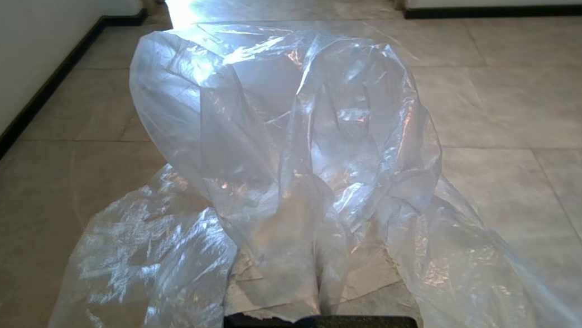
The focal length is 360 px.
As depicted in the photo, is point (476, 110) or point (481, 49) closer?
point (476, 110)

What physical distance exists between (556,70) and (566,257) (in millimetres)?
779

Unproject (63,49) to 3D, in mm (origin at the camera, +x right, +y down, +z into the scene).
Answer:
(-897, -452, 1374)

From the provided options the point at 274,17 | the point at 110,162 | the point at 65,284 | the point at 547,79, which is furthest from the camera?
the point at 274,17

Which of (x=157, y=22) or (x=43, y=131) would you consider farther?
(x=157, y=22)

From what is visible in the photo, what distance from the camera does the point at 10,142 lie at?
1.112 m

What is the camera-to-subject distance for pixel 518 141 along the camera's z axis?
1.066 meters

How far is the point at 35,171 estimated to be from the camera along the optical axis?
3.401 feet

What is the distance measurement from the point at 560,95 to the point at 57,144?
1617 mm

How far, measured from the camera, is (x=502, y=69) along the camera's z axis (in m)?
1.314

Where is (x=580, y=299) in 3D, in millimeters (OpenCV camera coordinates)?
(580, 273, 755)

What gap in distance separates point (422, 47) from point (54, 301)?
1.436 metres

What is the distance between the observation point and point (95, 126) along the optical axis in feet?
3.829

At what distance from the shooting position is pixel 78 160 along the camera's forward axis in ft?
3.482

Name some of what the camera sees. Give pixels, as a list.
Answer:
- trash bag [291,130]

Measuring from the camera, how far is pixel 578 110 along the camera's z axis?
1.150 meters

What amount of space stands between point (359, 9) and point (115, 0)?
1100 mm

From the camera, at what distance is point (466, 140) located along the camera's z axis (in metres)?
1.072
